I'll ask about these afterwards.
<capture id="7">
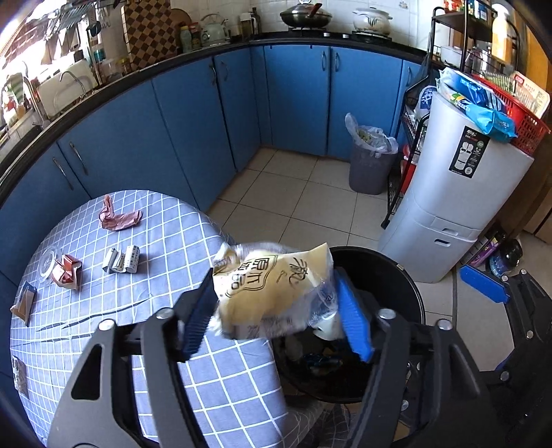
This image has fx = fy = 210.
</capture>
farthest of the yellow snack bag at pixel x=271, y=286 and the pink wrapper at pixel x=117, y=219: the pink wrapper
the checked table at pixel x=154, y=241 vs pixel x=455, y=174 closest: the checked table at pixel x=154, y=241
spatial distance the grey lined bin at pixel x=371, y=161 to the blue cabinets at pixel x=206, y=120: 0.798 m
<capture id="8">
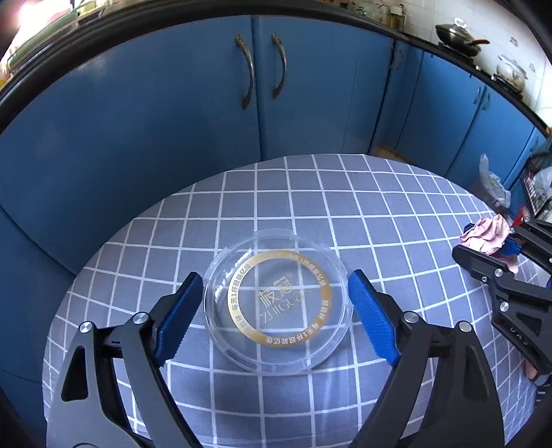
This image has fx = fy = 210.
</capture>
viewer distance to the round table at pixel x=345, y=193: 0.168 m
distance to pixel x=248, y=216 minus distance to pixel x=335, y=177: -0.024 m
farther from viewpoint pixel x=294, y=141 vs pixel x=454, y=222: pixel x=294, y=141
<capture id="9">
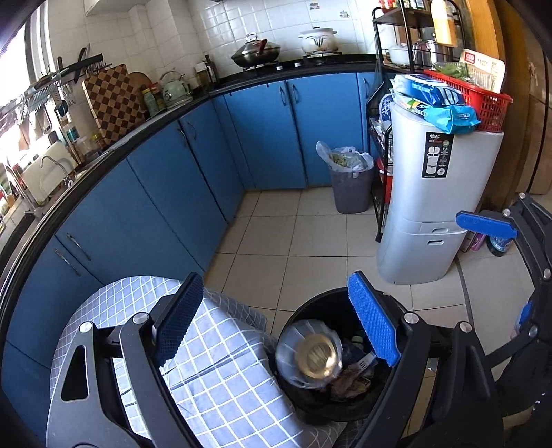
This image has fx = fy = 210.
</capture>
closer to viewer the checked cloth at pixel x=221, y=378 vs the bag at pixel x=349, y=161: the checked cloth
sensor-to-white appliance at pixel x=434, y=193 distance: 0.473 m
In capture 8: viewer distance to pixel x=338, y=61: 0.359 m
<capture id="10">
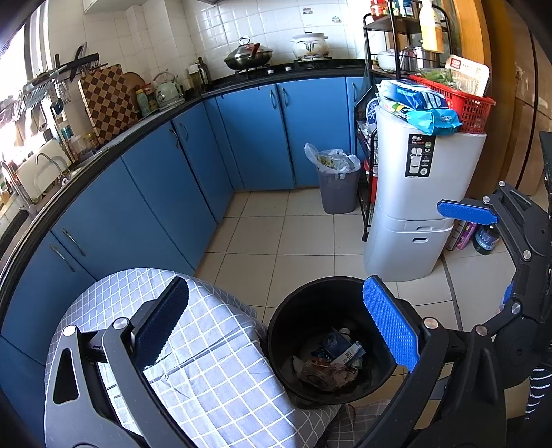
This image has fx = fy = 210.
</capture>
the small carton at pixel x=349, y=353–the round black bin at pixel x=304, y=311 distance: 0.164 m
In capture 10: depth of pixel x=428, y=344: 0.052 m
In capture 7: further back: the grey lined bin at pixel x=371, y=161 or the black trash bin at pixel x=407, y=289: the grey lined bin
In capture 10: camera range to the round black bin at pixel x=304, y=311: 0.389 m
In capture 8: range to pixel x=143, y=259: 0.132 m
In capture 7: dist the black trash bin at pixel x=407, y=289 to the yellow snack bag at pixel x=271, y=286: 0.265 m
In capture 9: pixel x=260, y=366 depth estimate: 0.204 m
